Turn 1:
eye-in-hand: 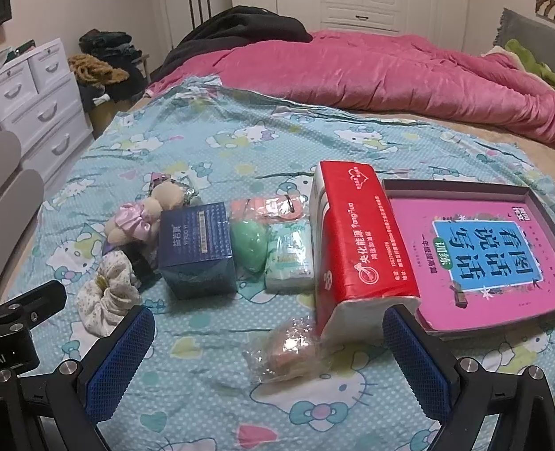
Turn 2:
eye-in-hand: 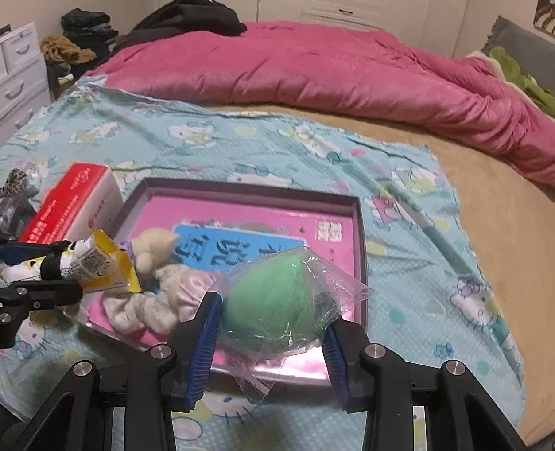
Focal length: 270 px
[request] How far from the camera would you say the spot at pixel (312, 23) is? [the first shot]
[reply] 201.5 centimeters.
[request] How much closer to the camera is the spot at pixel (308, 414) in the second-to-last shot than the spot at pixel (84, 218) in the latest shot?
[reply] 6.2 centimeters.
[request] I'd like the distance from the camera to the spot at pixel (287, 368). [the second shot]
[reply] 21.9 centimeters.
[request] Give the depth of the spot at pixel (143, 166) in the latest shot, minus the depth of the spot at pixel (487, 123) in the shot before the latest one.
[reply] -16.6 centimeters.
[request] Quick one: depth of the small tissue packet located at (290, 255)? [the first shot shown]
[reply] 29.0 centimeters.
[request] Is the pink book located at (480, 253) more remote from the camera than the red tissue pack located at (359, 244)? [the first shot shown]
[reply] Yes.
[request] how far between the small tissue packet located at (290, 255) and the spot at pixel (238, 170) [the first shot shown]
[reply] 18.5 centimeters.
